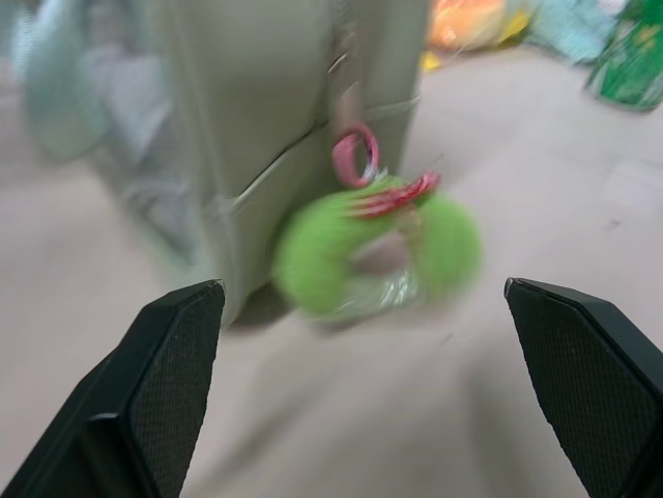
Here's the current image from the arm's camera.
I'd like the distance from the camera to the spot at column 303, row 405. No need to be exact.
15 cm.

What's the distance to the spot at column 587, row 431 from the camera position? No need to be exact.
7 cm.

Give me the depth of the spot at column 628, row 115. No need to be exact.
33 cm.

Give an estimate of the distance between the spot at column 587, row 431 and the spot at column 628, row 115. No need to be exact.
35 cm.

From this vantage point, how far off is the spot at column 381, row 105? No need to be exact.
17 cm.

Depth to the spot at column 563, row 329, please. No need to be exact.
8 cm.

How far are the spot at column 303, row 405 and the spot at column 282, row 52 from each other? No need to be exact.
12 cm.

